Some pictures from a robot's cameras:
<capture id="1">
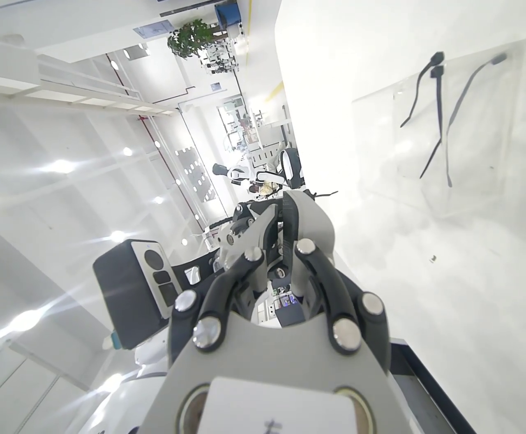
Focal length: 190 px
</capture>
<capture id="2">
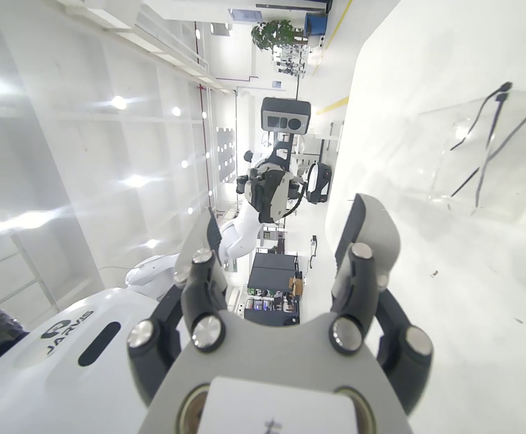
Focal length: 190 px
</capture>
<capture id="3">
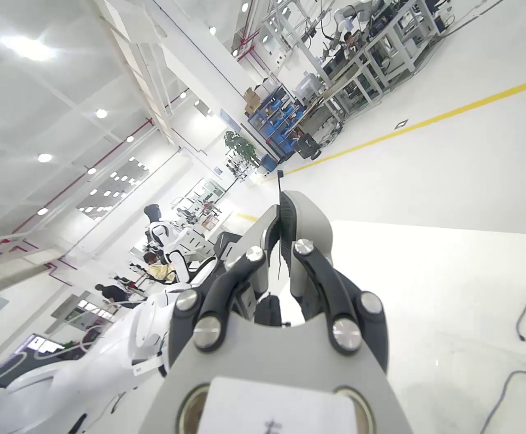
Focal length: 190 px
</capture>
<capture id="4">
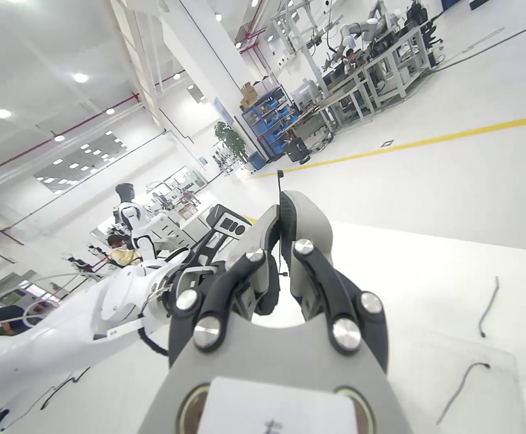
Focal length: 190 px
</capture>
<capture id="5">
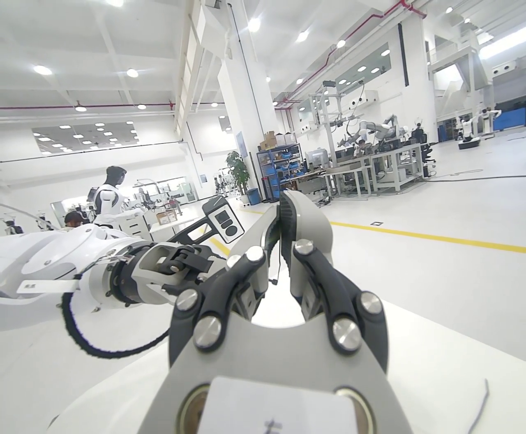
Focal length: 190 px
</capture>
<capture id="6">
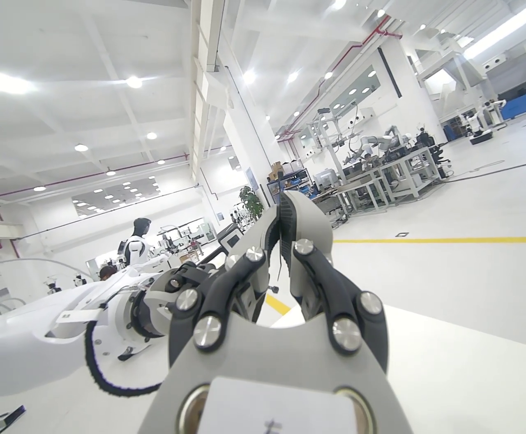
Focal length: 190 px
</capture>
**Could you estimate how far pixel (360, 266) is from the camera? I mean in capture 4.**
0.4 m from the camera.

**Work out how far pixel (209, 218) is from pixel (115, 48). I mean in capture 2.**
Roughly 6.0 m.

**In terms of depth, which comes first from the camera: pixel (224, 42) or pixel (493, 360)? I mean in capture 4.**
Pixel (493, 360) is the nearer one.

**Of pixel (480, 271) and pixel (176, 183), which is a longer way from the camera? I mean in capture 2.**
Pixel (176, 183), by depth.

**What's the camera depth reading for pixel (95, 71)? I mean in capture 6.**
Looks like 3.1 m.

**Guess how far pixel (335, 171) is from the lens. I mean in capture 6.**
That's 4.5 m.

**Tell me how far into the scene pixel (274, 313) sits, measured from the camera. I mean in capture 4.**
0.5 m from the camera.

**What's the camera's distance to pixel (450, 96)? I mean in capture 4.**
The depth is 2.3 m.

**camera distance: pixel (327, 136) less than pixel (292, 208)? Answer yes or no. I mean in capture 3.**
No

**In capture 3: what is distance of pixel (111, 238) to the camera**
Pixel (111, 238) sits about 5.6 m away.

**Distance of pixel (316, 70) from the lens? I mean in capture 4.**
Close to 3.6 m.

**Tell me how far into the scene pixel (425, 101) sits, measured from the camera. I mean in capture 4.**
Somewhere near 2.6 m.

